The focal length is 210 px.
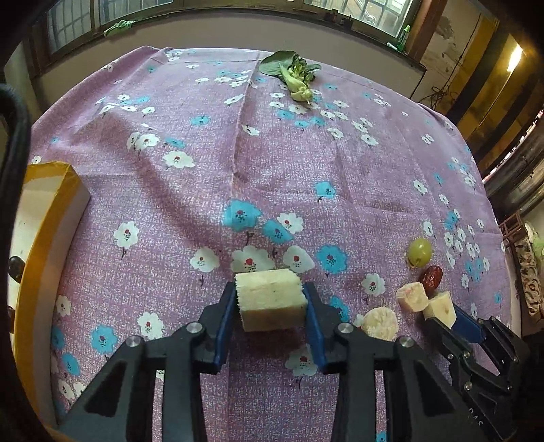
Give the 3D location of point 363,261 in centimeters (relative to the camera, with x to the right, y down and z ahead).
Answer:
(7.2, 2.1, 14.6)

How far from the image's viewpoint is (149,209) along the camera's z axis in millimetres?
144

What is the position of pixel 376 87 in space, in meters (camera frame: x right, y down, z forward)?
(0.250, -0.339, 0.347)

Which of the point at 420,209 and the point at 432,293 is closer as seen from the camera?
the point at 432,293

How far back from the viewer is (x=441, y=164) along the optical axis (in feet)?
0.853

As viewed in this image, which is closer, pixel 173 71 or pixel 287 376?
pixel 287 376

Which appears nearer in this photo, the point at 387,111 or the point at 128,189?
the point at 128,189

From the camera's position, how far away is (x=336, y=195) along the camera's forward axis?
17.0 cm

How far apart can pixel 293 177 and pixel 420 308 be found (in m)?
0.155

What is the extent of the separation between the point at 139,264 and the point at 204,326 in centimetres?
8.1

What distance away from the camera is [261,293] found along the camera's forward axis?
103 millimetres

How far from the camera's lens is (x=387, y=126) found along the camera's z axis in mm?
265

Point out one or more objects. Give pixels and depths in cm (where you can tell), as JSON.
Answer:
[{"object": "dark fruit", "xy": [15, 269]}, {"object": "pale rectangular fruit chunk", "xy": [272, 306], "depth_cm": 9.9}, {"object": "leafy green vegetable", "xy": [294, 72], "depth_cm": 25.9}, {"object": "yellow-rimmed tray", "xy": [51, 220]}]

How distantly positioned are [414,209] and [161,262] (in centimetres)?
24.5

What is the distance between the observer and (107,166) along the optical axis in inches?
6.20

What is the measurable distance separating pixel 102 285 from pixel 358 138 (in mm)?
306

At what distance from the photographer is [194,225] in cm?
13.3

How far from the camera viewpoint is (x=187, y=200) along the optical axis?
0.133 m
